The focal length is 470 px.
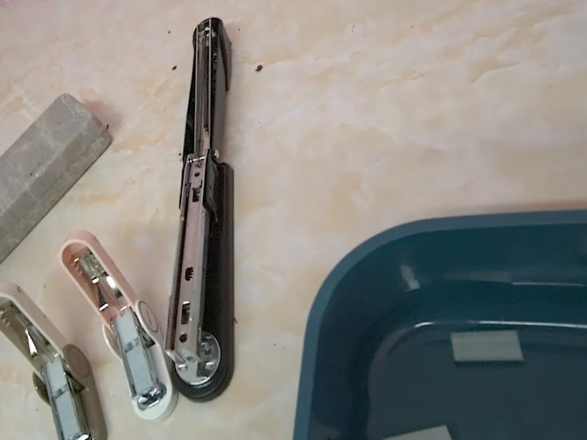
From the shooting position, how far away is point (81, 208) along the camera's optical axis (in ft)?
1.20

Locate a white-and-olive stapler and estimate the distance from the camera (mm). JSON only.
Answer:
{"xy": [48, 375], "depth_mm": 268}

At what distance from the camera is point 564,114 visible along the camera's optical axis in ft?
0.95

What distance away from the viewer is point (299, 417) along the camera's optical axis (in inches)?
6.95

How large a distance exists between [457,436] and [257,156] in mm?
197

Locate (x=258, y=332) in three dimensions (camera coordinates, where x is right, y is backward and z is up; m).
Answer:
(-0.022, -0.270, -0.060)

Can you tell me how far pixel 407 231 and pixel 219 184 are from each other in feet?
0.49

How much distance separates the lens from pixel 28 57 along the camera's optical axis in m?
0.53

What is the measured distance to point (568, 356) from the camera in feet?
0.75

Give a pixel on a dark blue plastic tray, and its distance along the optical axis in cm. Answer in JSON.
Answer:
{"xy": [320, 347], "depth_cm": 19.0}

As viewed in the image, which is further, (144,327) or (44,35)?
(44,35)

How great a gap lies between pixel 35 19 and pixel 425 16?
504mm

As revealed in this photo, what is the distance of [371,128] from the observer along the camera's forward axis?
0.32 meters

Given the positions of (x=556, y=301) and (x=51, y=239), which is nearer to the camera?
(x=556, y=301)

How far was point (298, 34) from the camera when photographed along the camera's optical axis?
1.276 feet

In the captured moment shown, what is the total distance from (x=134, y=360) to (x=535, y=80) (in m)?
0.28

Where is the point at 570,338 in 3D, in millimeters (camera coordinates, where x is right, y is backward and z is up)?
(113, -232, -47)

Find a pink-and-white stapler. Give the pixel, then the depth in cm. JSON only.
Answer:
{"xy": [115, 333], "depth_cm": 27.1}

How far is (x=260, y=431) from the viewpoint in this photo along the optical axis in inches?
9.58

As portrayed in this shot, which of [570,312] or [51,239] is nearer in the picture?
[570,312]
